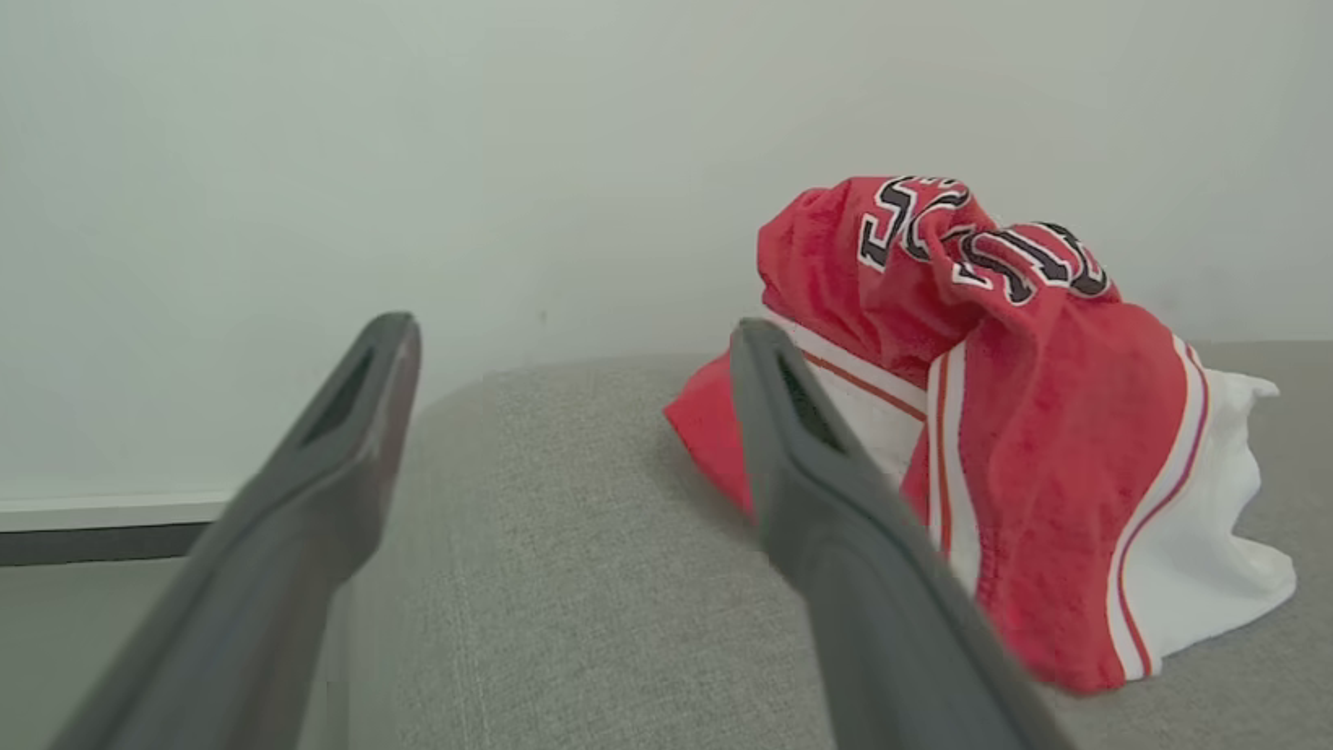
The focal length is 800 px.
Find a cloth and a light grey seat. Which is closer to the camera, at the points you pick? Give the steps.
Cloth: pixel (1046, 418), depth ≈ 25.8 cm
Light grey seat: pixel (582, 671), depth ≈ 29.0 cm
Compare the depths: 25.8 < 29.0
Closer: cloth
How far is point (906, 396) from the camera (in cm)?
31.5
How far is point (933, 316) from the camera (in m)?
0.285
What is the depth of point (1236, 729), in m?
0.259
